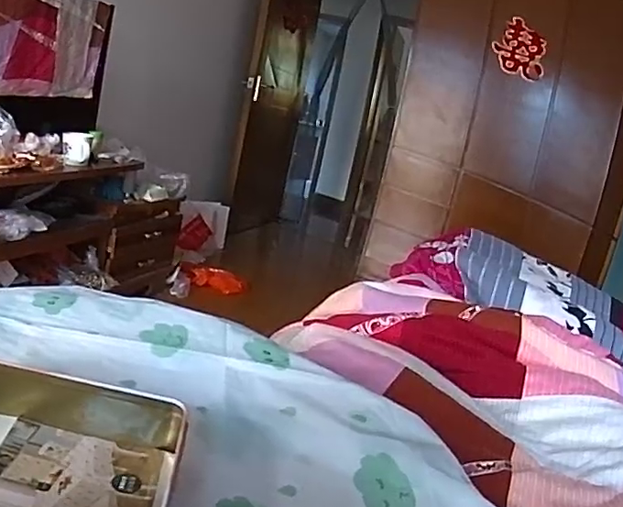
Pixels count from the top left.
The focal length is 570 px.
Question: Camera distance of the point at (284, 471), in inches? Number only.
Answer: 14

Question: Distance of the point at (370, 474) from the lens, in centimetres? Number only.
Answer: 39

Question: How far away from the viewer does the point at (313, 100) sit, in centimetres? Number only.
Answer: 446

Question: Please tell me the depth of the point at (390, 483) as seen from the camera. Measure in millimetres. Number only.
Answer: 381

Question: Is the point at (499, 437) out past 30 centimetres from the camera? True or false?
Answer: True.

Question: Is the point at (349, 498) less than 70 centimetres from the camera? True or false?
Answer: True.

